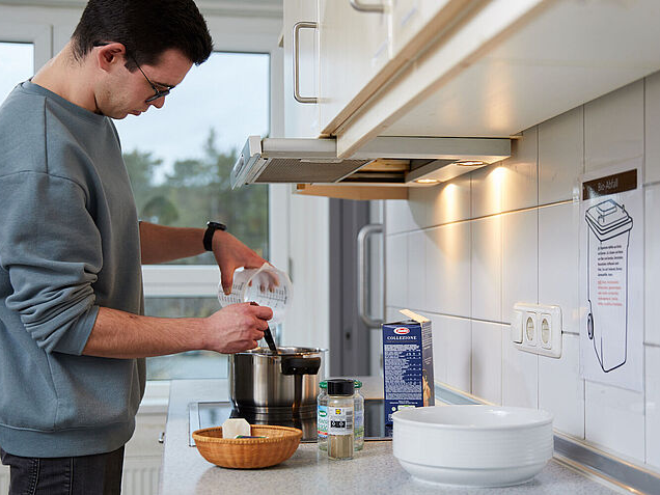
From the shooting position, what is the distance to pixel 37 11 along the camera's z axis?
10.5ft

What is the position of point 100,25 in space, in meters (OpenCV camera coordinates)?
(-0.41, -0.40, 1.42)

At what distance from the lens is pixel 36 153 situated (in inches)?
51.2

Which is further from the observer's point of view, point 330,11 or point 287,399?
point 287,399

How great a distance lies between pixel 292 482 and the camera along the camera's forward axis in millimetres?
1172

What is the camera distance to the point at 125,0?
4.63ft

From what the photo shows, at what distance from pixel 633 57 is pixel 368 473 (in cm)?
71

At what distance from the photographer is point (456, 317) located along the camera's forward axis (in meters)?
1.81

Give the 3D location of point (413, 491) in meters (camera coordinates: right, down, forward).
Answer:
(0.12, 0.34, 1.09)

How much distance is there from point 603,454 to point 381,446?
1.37 feet

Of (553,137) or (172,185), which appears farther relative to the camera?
(172,185)

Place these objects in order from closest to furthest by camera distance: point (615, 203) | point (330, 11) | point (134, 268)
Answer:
point (615, 203)
point (330, 11)
point (134, 268)

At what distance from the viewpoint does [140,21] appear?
4.63 ft

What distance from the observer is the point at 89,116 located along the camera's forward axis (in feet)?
4.81

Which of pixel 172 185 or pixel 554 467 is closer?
pixel 554 467

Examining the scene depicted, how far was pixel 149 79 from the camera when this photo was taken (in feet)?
4.85

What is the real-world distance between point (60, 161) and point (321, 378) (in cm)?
95

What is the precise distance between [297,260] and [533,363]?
2.05 m

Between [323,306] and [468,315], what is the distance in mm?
1687

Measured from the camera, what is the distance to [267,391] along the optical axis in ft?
5.50

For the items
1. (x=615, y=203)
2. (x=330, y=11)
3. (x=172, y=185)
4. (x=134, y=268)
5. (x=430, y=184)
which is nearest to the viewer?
(x=615, y=203)

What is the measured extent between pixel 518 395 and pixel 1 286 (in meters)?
0.95

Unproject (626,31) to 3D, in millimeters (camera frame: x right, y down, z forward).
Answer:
(302, -220, 781)
